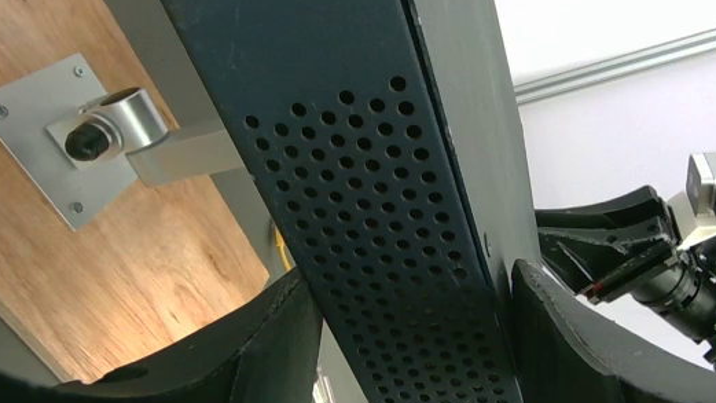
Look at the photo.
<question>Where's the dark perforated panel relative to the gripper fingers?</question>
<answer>It's between the two gripper fingers.</answer>
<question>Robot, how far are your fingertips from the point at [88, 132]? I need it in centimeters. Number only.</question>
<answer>29.2</answer>
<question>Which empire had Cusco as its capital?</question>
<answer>The Inca Empire</answer>
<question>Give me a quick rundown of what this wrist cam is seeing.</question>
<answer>Two dark gripper fingers are on either side of a dark panel full of round holes, which has a grey side. On the left, a metal plate with a cylindrical fitting is screwed to a wood-look surface. On the right there's a pale wall and part of what looks like another robot gripper.</answer>
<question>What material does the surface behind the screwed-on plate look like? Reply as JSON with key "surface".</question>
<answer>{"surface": "wood"}</answer>
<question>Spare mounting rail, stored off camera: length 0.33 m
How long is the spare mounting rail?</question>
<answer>The spare mounting rail is 0.33 m long.</answer>
